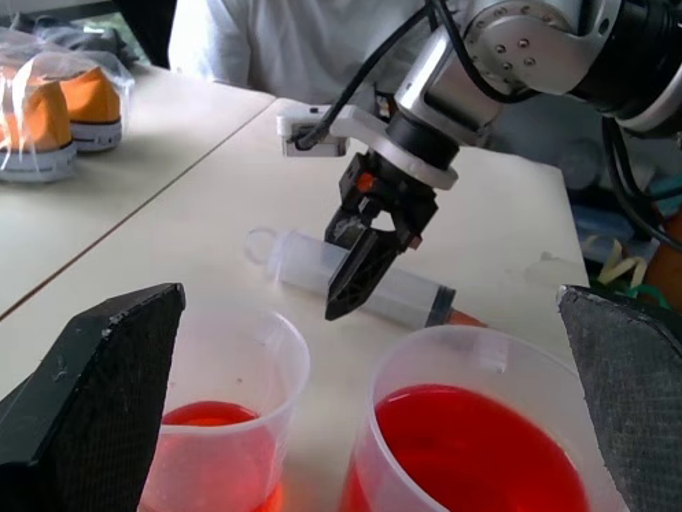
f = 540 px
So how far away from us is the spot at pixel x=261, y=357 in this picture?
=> 250 mm.
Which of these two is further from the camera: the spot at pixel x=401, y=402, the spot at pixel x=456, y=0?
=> The spot at pixel x=456, y=0.
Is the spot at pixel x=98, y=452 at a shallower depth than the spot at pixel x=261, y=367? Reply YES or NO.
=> YES.
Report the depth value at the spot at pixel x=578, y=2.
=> 278 mm.
